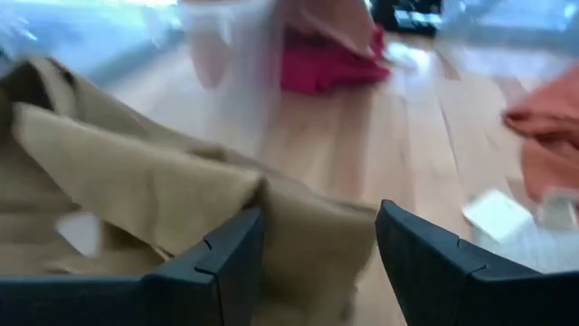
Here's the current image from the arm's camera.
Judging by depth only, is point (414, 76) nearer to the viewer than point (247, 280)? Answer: No.
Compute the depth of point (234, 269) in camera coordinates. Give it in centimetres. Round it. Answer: In this image, the depth of point (234, 269) is roughly 7cm.
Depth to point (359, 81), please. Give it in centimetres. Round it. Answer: The range from the camera to point (359, 81) is 42cm.
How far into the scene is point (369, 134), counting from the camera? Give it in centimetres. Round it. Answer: The distance from the camera to point (369, 134) comes out to 32cm.
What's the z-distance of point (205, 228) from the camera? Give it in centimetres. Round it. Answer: From the lens, point (205, 228) is about 12cm away.
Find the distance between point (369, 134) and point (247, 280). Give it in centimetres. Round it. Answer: The direct distance between point (369, 134) and point (247, 280) works out to 27cm.
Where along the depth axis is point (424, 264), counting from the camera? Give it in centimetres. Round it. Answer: Looking through the camera, point (424, 264) is about 7cm away.
